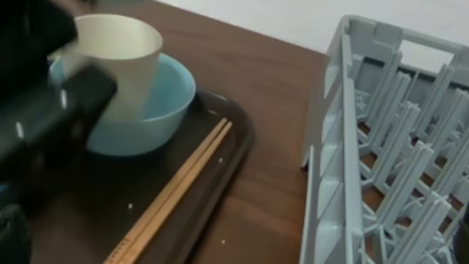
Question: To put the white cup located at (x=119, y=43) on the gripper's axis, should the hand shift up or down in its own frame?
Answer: Down

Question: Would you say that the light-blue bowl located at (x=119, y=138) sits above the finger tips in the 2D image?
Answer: Yes

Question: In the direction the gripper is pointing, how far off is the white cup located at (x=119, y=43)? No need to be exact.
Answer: 25 centimetres

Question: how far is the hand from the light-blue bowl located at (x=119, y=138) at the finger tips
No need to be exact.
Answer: 25 centimetres

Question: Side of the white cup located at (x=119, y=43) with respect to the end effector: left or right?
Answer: Left

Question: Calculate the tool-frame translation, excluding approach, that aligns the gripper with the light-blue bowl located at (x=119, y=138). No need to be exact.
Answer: 9 centimetres to the left, then 11 centimetres down

